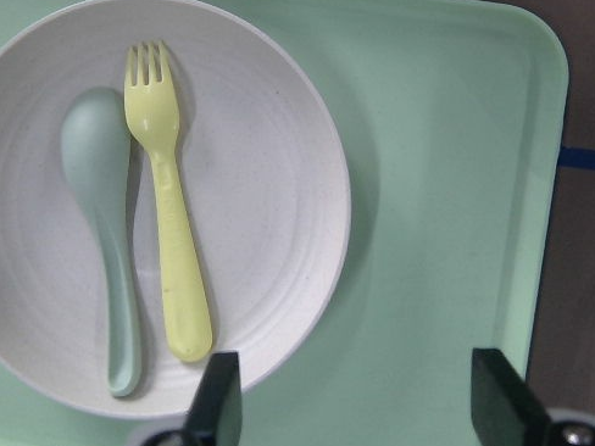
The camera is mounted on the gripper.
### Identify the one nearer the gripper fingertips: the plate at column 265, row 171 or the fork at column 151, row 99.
It's the plate that's closer.

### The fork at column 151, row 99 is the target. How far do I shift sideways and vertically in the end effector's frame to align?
In the end effector's frame, pointing the fingers straight at the fork at column 151, row 99 calls for a shift of 8.4 cm left and 8.1 cm up.

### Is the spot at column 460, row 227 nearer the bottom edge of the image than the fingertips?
No.

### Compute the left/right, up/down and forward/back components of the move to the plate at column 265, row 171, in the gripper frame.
The gripper should go 3.5 cm left, 4.8 cm up and 10.9 cm forward.

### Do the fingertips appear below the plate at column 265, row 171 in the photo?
Yes.

